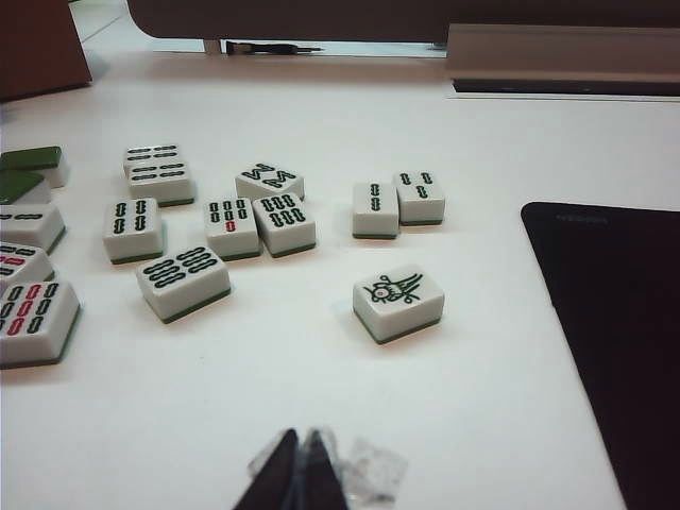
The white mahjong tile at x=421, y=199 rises 22 mm from the table.
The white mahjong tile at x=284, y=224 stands 22 mm high.
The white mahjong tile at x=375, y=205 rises 22 mm from the table.
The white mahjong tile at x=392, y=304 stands 22 mm high.
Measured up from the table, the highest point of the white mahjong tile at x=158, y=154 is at 23 mm.
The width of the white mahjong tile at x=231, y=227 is 32 mm.
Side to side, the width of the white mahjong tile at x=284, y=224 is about 35 mm.
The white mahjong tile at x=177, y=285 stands 23 mm high.
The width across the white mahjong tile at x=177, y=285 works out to 47 mm.
